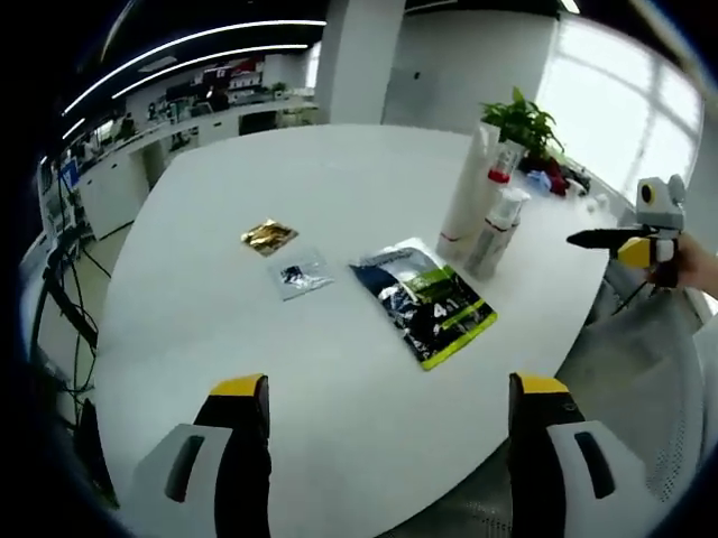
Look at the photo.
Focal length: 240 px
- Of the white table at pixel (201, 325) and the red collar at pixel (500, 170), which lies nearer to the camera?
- the white table
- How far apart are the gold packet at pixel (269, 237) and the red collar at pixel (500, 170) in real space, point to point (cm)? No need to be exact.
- roughly 32 cm
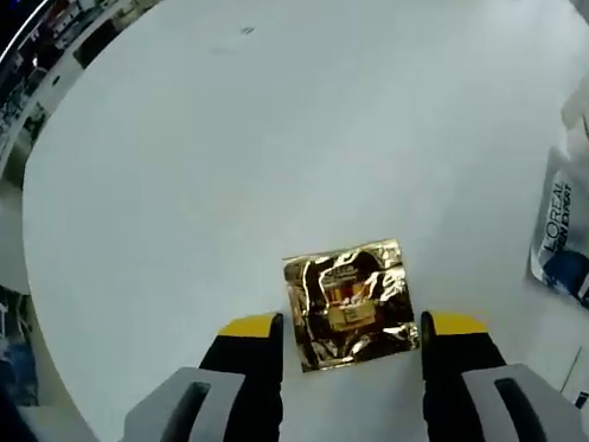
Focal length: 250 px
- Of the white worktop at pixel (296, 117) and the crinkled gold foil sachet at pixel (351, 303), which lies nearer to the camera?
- the crinkled gold foil sachet
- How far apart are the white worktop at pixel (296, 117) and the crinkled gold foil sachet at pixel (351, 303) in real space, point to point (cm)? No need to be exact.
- roughly 13 cm
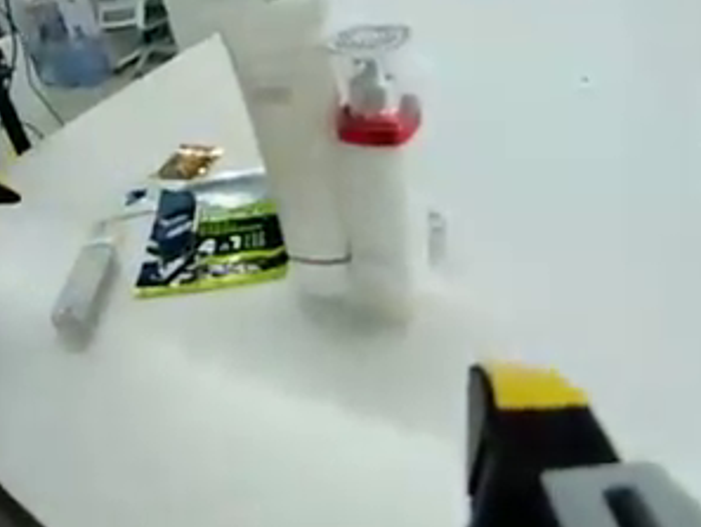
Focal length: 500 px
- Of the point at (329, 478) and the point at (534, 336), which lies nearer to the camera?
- the point at (329, 478)
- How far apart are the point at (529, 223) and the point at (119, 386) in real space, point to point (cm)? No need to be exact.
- roughly 30 cm
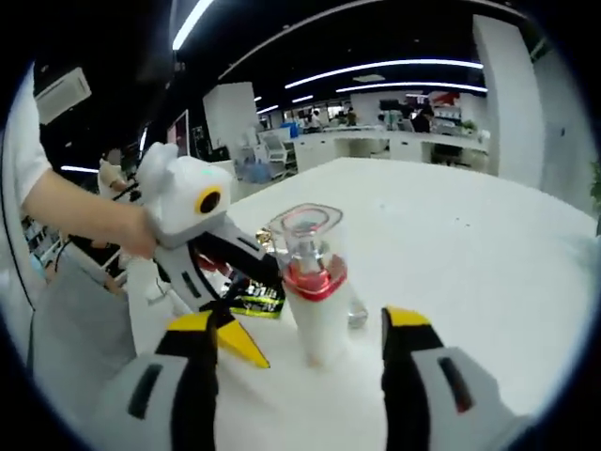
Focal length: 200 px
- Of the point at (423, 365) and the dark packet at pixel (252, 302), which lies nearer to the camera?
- the point at (423, 365)
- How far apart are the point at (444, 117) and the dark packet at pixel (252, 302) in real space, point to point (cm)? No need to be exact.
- roughly 580 cm
